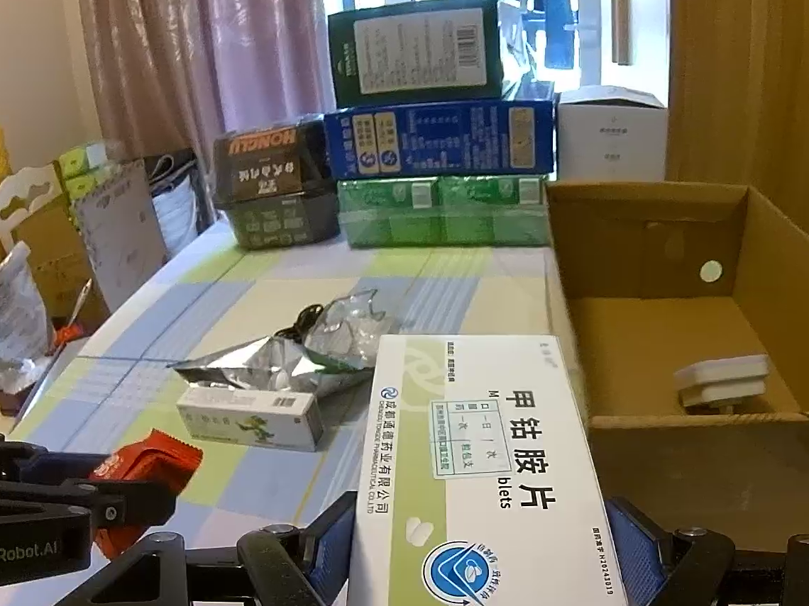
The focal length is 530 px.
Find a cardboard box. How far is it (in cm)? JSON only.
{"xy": [484, 542], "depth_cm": 12.2}
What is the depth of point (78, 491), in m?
0.140
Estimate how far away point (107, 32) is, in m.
1.276
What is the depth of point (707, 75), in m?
0.645
